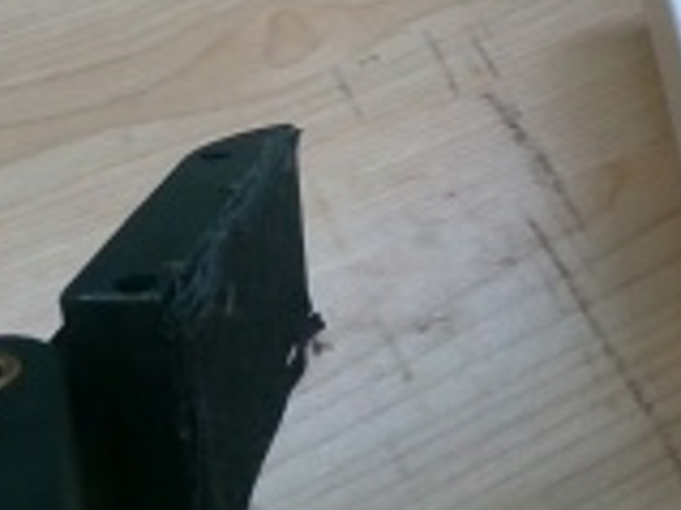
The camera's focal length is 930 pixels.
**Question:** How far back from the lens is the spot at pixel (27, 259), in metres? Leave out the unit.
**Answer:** 0.177

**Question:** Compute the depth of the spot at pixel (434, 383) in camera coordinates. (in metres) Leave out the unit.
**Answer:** 0.157

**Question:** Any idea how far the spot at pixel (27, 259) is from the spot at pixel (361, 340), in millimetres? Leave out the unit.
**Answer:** 62

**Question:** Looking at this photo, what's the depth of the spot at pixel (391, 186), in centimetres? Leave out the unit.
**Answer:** 17.7

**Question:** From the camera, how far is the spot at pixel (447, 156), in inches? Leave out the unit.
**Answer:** 7.1

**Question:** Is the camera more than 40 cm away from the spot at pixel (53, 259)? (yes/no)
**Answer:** no

